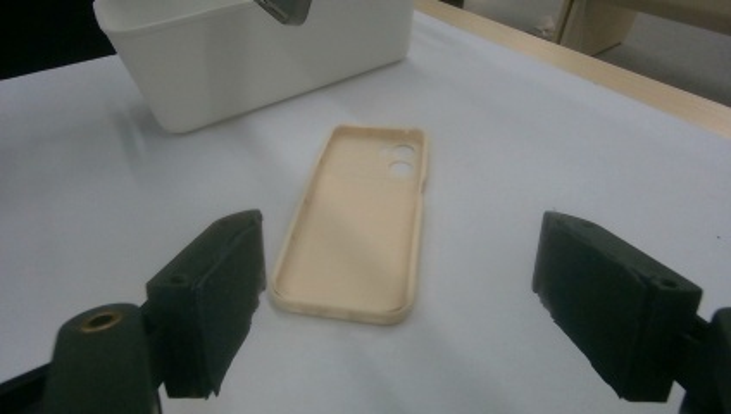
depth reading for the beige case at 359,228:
9.7 in.
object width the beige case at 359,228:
3.3 in.
